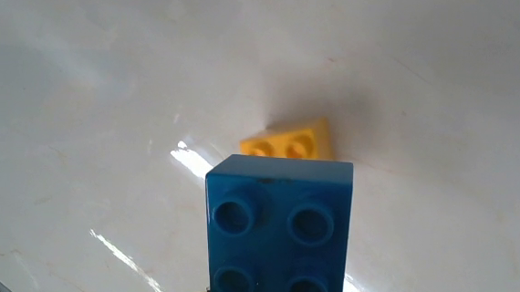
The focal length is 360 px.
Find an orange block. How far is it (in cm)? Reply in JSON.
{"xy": [304, 140], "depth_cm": 14.1}
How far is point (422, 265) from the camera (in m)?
0.183
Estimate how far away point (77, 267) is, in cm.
25.4
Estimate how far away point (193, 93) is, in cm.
18.9
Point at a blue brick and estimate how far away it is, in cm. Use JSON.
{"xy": [279, 210], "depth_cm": 7.5}
